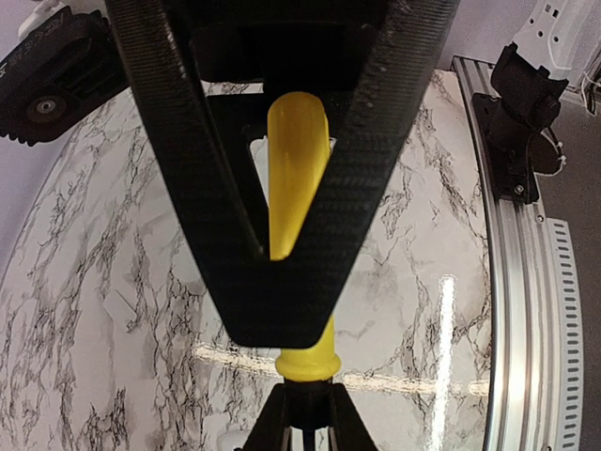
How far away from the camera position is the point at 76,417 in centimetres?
26.7

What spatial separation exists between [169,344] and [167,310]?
3.8 cm

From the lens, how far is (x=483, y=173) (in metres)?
0.367

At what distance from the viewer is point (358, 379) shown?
10.91 inches

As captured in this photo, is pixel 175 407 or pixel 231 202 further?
pixel 175 407

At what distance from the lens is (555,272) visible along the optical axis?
0.974 ft

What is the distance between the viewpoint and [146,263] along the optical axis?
35.1 centimetres

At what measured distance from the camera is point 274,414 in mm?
72

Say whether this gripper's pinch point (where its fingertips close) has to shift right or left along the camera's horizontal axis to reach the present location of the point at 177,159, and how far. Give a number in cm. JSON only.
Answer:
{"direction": "left", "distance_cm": 2.1}

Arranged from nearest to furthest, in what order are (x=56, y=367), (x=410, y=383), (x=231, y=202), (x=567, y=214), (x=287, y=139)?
(x=231, y=202), (x=287, y=139), (x=410, y=383), (x=56, y=367), (x=567, y=214)

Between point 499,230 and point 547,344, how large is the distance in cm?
14.6

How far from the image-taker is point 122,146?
450 millimetres

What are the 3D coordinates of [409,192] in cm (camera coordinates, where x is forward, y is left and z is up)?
(36.3, -12.4, 4.8)

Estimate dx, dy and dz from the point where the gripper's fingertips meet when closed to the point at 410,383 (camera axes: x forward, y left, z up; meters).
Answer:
(0.176, -0.099, -0.092)

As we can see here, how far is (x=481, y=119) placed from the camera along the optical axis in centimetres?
39.8

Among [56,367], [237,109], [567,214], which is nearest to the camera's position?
[237,109]

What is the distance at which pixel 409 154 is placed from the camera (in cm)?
38.8

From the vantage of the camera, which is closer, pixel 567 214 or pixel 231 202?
pixel 231 202

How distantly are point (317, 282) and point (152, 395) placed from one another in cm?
33.0

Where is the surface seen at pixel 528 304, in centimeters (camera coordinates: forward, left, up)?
(28.7, -24.6, -8.1)

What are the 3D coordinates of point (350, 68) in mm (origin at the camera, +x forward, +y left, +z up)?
(91, -14, 52)

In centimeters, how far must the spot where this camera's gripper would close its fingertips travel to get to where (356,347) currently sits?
21.2

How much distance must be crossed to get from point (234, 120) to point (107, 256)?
1.159 ft

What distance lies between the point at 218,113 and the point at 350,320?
0.248 metres

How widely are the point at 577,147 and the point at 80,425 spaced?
2.670 ft

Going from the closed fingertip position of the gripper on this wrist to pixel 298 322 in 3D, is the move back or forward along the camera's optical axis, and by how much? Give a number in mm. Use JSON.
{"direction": "back", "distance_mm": 44}

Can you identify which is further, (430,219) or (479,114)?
(479,114)
